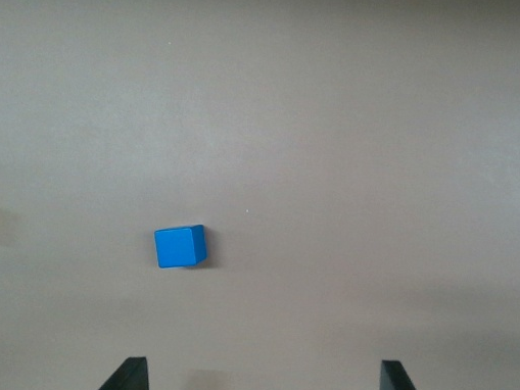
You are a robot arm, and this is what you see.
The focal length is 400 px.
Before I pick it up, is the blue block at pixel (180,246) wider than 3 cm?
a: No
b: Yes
b: Yes
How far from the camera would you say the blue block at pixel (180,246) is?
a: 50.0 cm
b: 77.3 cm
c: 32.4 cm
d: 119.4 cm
a: 50.0 cm
